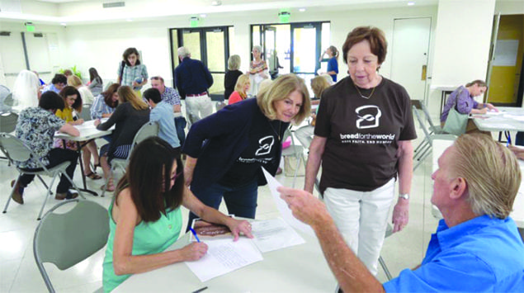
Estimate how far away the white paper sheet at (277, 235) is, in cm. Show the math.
Edge pixels: (253, 240), (305, 240)
Actual span ≈ 24.4 cm
Span in pixels = 305 - 253 = 52 px
Focal length ≈ 350 px
Depth = focal length × actual span / span in pixels = 350 × 24.4 / 52 = 164.2 cm
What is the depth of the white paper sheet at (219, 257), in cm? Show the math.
Edge pixels: (188, 268), (254, 243)
Actual span ≈ 29.1 cm
Span in pixels = √((254 - 188)² + (268 - 243)²) = 71 px
Depth = focal length × actual span / span in pixels = 350 × 29.1 / 71 = 143.5 cm
